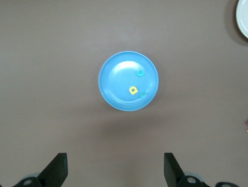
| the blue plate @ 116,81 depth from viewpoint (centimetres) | 56 |
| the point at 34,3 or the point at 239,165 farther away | point at 239,165 |
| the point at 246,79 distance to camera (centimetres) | 57 |
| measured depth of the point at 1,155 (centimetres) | 61 |
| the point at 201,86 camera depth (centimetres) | 57 |
